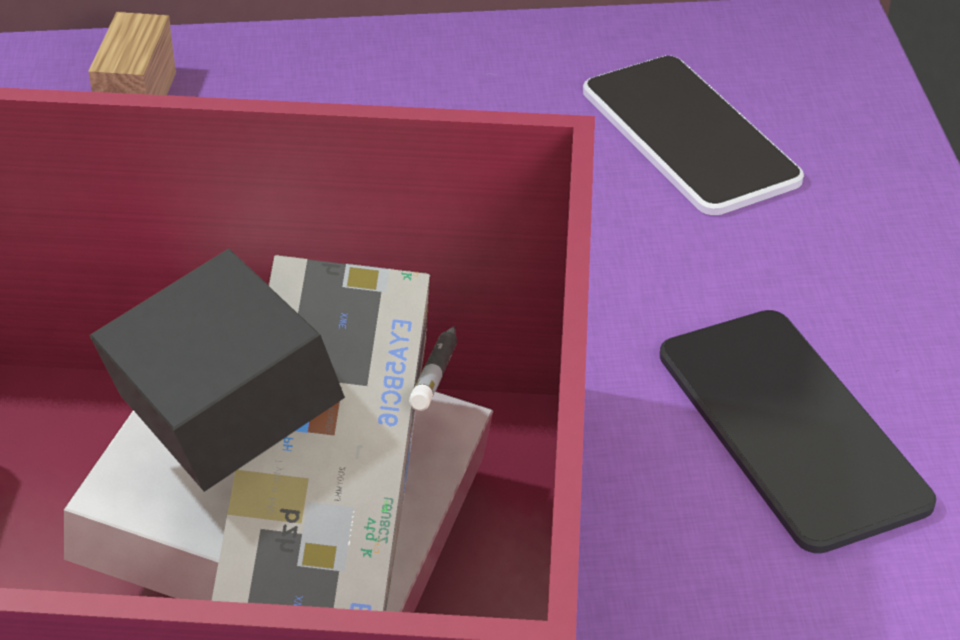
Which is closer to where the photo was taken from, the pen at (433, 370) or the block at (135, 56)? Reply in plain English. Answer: Measured from the camera, the closer of the pen at (433, 370) and the block at (135, 56) is the pen.
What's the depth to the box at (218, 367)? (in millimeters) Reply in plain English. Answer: From the look of it, the box at (218, 367) is 719 mm from the camera.
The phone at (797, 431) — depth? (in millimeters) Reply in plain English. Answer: The phone at (797, 431) lies at roughly 896 mm from the camera.
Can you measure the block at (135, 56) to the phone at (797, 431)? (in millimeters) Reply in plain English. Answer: Straight-line distance, the block at (135, 56) to the phone at (797, 431): 458 mm.
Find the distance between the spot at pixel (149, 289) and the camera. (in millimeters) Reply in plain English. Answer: The spot at pixel (149, 289) sits 892 mm from the camera.
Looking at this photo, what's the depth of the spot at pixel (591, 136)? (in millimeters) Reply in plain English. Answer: The spot at pixel (591, 136) appears at a camera distance of 804 mm.
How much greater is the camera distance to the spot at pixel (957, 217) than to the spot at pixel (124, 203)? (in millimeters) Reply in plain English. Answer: The additional distance from the camera to the spot at pixel (957, 217), beyond the spot at pixel (124, 203), is 181 mm.
